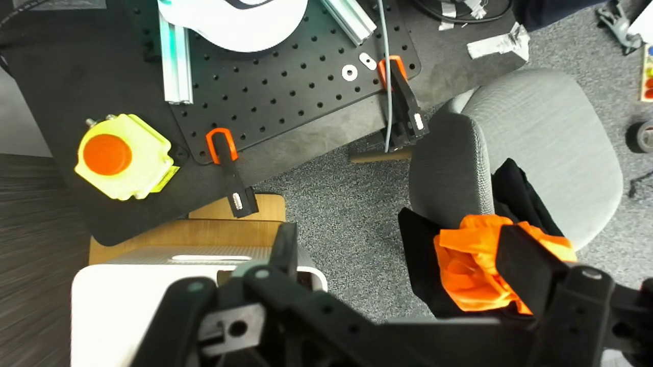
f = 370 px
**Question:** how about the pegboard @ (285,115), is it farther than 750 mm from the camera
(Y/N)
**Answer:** N

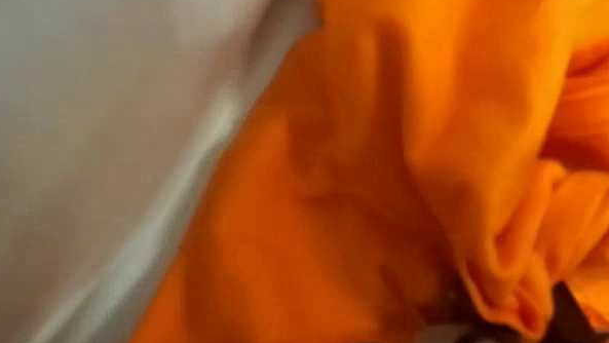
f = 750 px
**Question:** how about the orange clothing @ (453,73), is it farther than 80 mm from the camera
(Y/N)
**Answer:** Y

